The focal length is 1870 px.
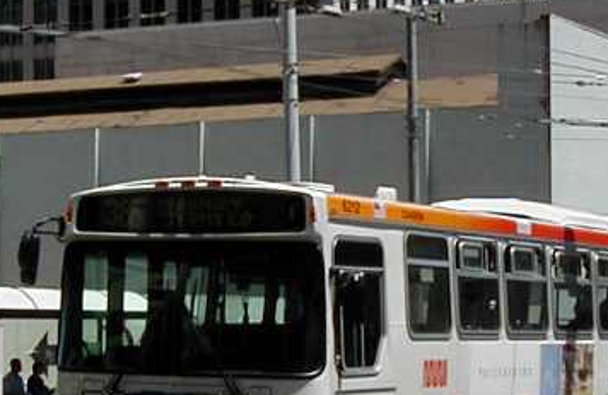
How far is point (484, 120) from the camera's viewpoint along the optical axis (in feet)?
171

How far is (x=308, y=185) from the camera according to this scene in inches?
602

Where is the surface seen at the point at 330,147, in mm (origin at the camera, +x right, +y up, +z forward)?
(766, 1435, 54252)

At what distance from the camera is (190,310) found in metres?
15.1

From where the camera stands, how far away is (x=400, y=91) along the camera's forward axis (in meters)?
58.1

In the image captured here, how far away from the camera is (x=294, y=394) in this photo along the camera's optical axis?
47.9 ft

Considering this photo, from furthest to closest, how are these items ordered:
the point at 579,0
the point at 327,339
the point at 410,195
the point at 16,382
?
the point at 579,0 > the point at 410,195 > the point at 16,382 > the point at 327,339

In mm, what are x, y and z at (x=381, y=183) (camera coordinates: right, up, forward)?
(2219, 391, 53530)

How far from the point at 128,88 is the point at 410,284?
47.8 m

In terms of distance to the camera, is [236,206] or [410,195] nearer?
[236,206]

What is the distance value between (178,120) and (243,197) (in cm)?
4311

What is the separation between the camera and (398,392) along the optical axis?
51.8 feet

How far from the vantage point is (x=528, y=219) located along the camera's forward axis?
19048mm

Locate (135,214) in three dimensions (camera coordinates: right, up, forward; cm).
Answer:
(-140, -14, 1553)

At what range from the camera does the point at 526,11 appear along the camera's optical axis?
74.6 metres

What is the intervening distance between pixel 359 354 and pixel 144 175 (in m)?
41.9

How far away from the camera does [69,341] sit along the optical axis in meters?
15.5

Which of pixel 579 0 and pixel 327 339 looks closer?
pixel 327 339

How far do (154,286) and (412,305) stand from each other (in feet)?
7.69

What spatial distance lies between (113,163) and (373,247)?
139 ft

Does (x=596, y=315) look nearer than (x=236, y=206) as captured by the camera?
No

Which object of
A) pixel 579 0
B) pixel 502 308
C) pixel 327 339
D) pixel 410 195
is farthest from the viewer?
pixel 579 0

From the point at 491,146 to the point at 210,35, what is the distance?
27061 mm
